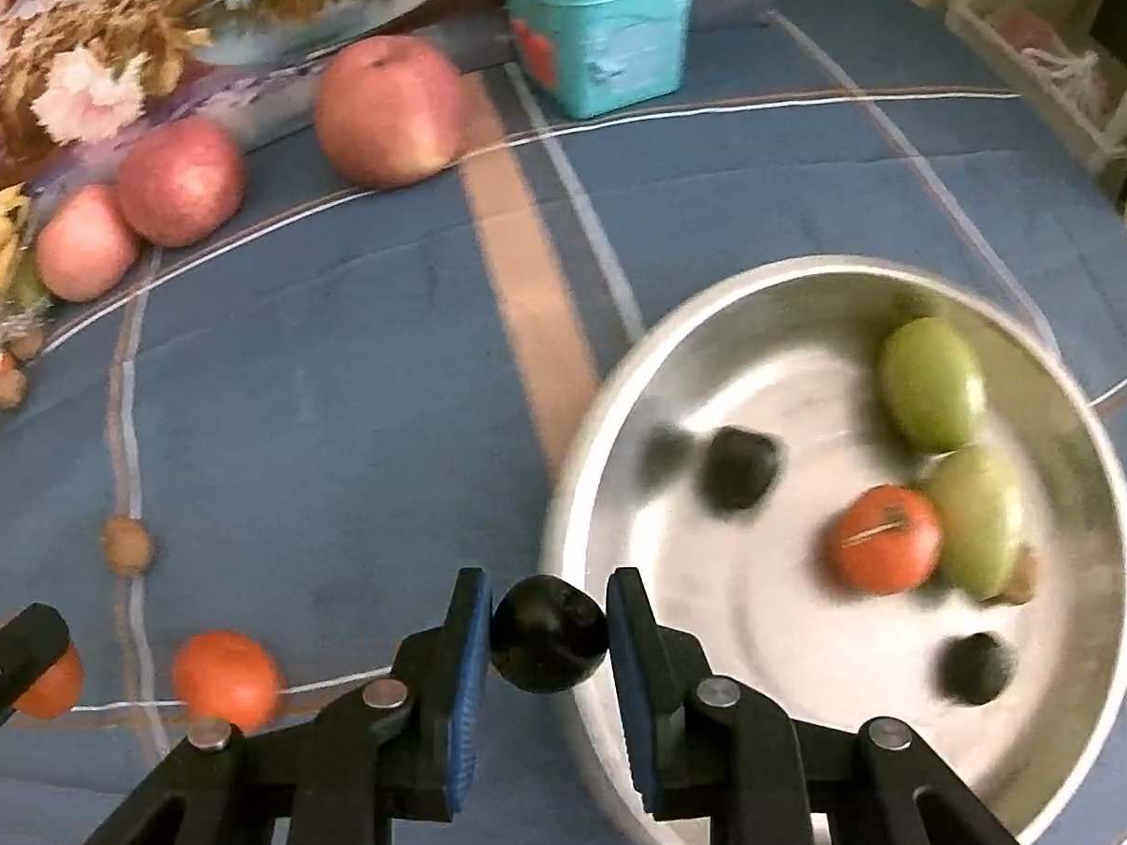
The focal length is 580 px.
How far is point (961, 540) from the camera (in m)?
0.15
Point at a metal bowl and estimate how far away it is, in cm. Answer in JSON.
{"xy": [611, 395], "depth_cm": 17.6}
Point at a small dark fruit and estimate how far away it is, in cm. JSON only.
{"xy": [550, 648], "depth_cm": 10.8}
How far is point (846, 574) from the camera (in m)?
0.17
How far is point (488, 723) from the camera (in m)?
0.17
